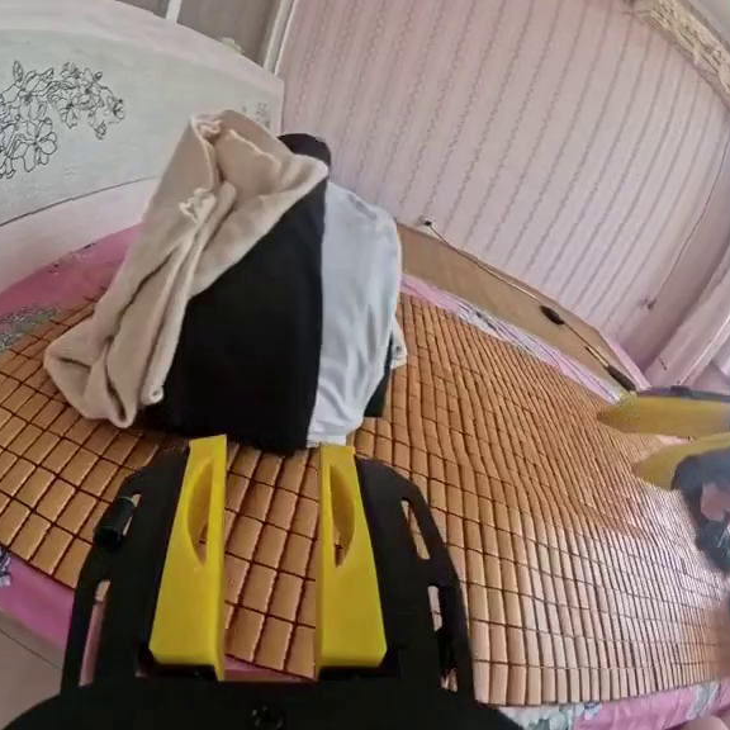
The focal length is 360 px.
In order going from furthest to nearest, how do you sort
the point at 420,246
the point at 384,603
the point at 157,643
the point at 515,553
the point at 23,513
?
the point at 420,246
the point at 515,553
the point at 23,513
the point at 384,603
the point at 157,643

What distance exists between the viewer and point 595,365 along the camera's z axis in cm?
127.5

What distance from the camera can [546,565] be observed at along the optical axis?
14.62 inches

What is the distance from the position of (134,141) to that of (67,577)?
85.1 centimetres

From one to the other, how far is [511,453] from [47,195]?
0.863 meters

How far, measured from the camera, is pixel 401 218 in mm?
1842

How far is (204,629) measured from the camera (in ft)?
0.164

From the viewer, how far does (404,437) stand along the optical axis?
0.452 m

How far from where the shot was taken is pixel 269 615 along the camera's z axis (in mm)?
216

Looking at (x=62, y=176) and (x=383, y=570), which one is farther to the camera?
(x=62, y=176)

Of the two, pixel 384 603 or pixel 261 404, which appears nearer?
pixel 384 603

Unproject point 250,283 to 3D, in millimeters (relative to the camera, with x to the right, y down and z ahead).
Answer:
(-85, -65, 264)

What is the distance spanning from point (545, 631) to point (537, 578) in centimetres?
6.5

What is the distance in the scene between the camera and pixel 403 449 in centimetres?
43.2

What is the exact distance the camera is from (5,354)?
283 millimetres

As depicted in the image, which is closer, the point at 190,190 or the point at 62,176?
the point at 190,190

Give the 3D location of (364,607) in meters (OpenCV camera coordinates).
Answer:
(0.002, 0.049, 0.063)

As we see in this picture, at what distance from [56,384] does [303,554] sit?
1.035 ft

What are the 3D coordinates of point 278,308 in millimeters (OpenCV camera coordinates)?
(-65, -45, 271)

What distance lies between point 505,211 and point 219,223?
187.8cm

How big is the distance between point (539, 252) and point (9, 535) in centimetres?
224.0

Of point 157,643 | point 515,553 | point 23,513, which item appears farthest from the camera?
point 515,553

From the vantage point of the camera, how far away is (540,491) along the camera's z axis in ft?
1.593
